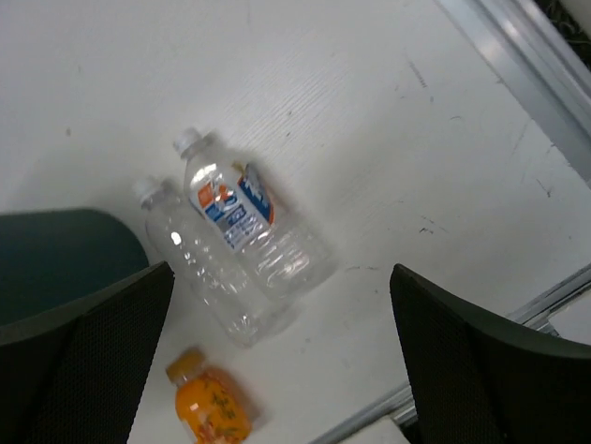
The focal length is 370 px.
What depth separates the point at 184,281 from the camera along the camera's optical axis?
0.442 metres

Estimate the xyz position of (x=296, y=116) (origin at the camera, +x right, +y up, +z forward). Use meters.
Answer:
(0.001, 0.111, 0.387)

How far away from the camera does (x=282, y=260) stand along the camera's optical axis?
1.355 feet

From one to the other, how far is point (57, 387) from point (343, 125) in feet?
1.138

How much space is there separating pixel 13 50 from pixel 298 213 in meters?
0.383

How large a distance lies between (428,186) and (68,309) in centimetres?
34.9

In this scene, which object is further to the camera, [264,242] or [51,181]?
[51,181]

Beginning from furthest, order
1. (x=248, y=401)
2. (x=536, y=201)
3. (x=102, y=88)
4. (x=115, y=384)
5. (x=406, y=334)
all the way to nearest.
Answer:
(x=248, y=401) > (x=102, y=88) > (x=536, y=201) > (x=406, y=334) > (x=115, y=384)

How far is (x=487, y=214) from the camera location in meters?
0.373

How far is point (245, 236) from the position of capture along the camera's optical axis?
0.360 m

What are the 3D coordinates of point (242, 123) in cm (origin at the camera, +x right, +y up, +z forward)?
(-5.8, 10.7, 39.7)

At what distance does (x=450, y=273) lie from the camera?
1.275ft

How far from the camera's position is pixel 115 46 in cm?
40.6

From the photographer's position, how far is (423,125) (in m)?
0.369

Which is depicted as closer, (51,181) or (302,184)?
(302,184)

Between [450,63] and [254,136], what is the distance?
209 mm

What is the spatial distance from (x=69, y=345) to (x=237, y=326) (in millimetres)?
369

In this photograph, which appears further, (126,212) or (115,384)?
(126,212)

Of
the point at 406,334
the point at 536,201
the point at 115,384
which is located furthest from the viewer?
the point at 536,201

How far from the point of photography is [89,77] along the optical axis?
417mm

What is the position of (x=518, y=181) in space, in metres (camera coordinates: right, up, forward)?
(0.222, 0.041, 0.364)

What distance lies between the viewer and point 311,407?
1.452 ft
